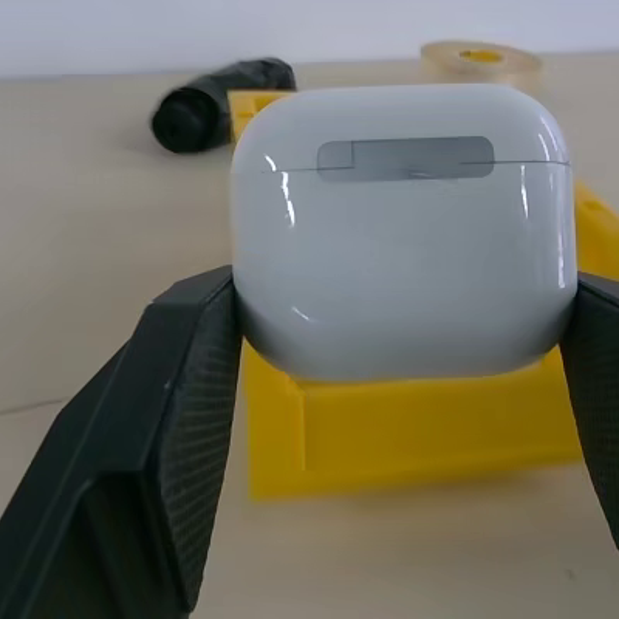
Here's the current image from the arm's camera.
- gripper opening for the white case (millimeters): 50
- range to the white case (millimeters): 89
